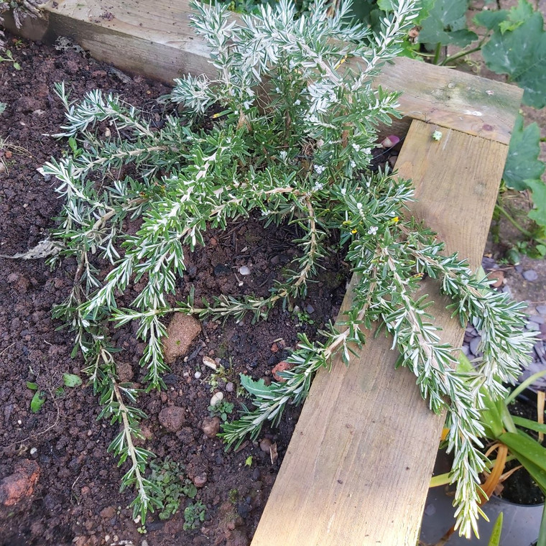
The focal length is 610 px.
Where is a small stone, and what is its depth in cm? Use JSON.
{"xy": [179, 336], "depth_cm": 70.6}
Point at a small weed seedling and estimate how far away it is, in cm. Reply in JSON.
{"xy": [170, 486], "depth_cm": 65.0}
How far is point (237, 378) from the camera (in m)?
0.69
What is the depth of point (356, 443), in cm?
61.7
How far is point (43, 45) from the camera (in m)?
0.86
